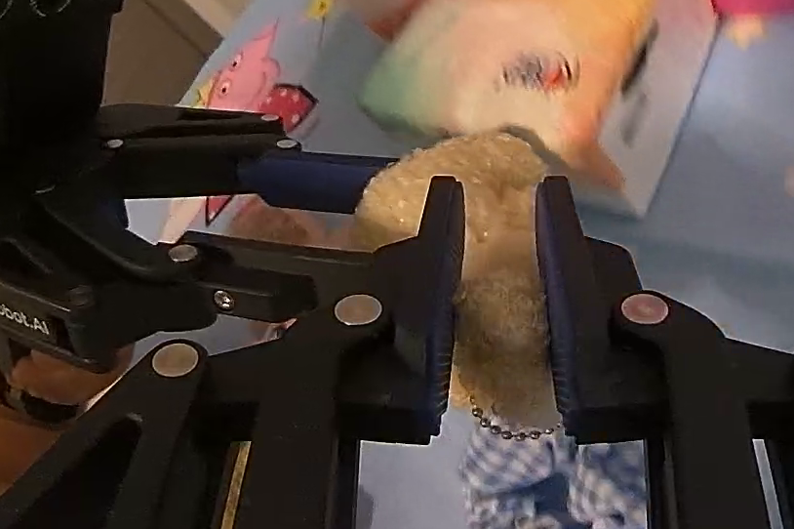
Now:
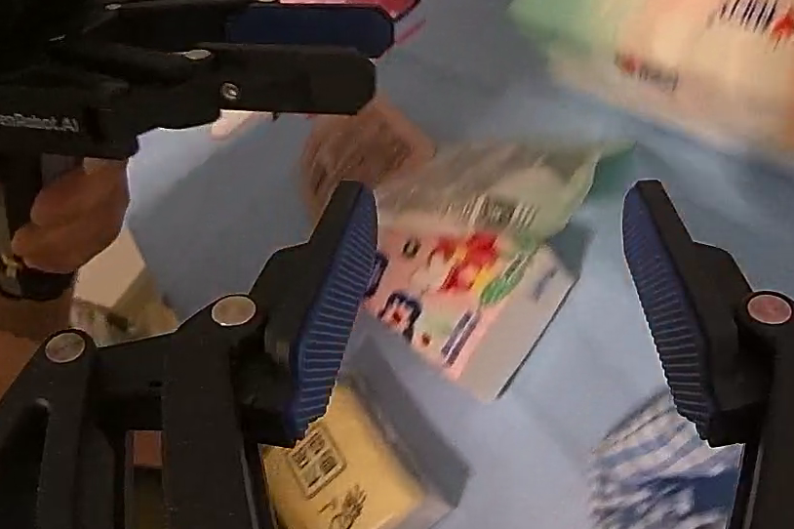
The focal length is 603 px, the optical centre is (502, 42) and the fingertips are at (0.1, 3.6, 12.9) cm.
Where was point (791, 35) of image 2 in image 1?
[561, 87]
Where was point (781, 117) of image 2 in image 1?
[565, 160]
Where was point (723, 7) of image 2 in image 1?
[505, 72]
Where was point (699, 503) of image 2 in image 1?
[539, 506]
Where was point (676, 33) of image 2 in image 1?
[472, 103]
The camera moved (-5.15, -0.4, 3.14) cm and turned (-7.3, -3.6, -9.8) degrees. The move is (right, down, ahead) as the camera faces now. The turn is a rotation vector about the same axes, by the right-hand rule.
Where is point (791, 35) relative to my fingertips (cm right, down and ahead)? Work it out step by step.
Match in image 1: (561, 87)
Lens distortion: too large to triangulate
Estimated depth: about 15.4 cm
Right of the camera: about 8.0 cm
Down from the camera: about -0.2 cm
From the fingertips = (right, down, depth) - fingertips = (8.0, -0.2, 15.4) - (0.1, 3.6, 12.9) = (7.9, -3.8, 2.5) cm
Between the fingers? no
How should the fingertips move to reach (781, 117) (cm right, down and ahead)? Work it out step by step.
Match in image 1: (565, 160)
Lens distortion: too large to triangulate
Estimated depth: about 15.5 cm
Right of the camera: about 7.8 cm
Down from the camera: about 2.1 cm
From the fingertips = (right, down, depth) - fingertips = (7.8, 2.1, 15.5) - (0.1, 3.6, 12.9) = (7.7, -1.5, 2.6) cm
Between the fingers? no
